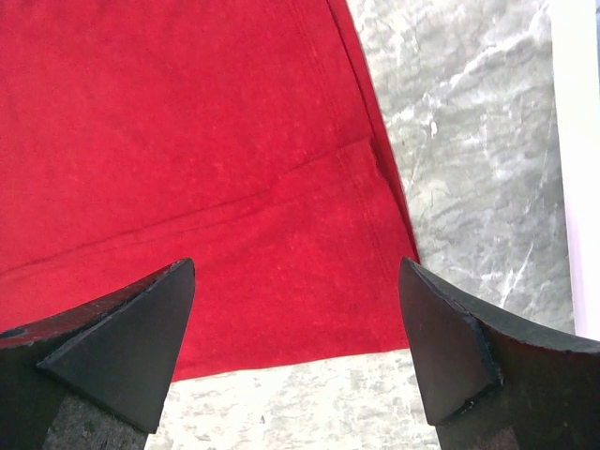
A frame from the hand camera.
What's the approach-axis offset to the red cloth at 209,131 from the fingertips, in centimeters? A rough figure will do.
15 centimeters
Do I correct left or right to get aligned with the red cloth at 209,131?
left
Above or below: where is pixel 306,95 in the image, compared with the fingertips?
above
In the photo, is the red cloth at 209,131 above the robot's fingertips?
yes
